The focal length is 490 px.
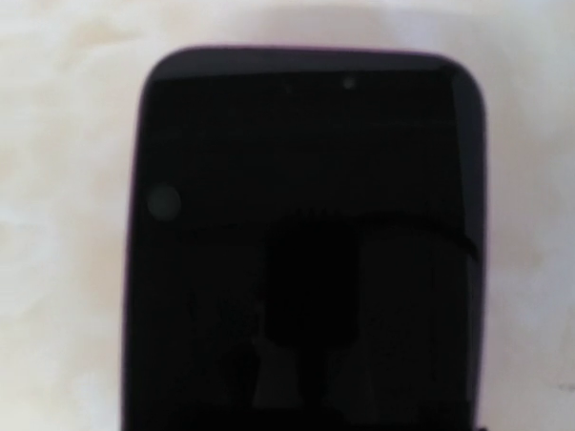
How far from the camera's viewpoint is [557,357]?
116 millimetres

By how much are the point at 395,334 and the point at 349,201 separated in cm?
2.6

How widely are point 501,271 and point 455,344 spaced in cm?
4.1

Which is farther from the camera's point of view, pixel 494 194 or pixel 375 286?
pixel 494 194

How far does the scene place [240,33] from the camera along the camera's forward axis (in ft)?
0.430

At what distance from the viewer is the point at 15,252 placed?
0.420ft

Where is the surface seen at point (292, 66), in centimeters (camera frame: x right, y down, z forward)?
(0.1, -3.0, 9.5)

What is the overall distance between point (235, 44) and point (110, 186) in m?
0.052

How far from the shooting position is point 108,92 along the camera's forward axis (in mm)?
132

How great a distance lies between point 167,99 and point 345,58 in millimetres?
37

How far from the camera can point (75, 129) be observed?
131 mm

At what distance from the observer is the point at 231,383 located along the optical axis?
89mm

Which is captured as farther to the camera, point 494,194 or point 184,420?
point 494,194

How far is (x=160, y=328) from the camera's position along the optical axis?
3.56 inches

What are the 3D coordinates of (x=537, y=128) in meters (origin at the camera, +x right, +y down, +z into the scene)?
(0.068, -0.024, 0.124)

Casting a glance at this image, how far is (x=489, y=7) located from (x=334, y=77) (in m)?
0.068

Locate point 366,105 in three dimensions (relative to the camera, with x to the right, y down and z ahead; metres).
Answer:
(0.016, -0.022, 0.093)

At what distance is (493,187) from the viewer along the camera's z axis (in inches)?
4.83

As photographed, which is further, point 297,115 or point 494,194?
point 494,194

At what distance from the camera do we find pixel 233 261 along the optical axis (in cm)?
9.2

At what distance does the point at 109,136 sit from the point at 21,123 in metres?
0.030
